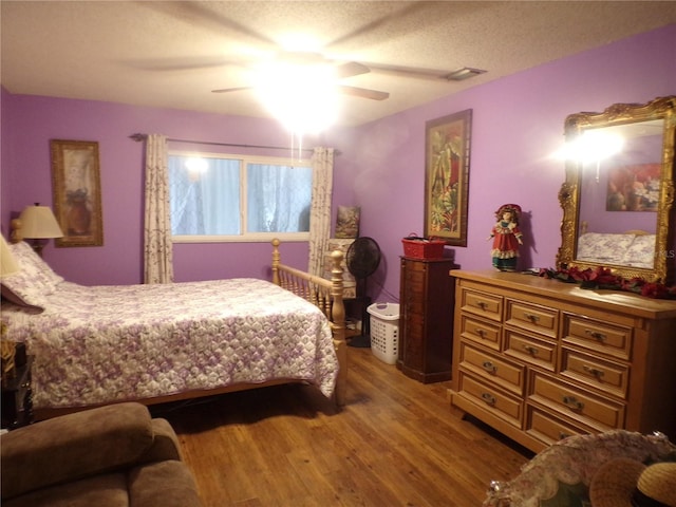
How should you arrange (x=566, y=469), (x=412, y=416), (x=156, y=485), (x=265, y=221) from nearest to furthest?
(x=566, y=469)
(x=156, y=485)
(x=412, y=416)
(x=265, y=221)

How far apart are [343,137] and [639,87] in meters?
3.17

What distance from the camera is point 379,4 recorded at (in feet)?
6.64

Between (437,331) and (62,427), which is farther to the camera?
(437,331)

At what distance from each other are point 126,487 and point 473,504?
1.52 meters

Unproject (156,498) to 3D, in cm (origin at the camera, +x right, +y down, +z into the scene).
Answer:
(-54, 73, 128)

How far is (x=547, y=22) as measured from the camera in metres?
2.20

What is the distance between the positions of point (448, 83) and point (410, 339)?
2.04m

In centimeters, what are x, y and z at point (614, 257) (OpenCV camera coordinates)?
(155, 2, 243)

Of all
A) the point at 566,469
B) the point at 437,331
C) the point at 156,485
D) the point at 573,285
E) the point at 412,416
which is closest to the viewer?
the point at 566,469

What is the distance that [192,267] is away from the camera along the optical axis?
4484 mm

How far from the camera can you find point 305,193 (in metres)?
5.00

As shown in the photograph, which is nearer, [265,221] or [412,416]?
[412,416]

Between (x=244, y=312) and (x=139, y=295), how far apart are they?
103 cm

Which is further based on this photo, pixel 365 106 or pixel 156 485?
pixel 365 106

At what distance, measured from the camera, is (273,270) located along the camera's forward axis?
4.51 m

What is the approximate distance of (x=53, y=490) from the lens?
1307mm

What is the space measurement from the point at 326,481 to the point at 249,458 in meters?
0.47

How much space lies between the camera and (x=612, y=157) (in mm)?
2434

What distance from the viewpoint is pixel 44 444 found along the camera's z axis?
135 centimetres

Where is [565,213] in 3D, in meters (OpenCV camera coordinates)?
(1.41, -0.25, 2.67)

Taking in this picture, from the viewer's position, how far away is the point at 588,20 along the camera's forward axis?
2170 mm

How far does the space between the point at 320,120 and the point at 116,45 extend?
95.4 inches
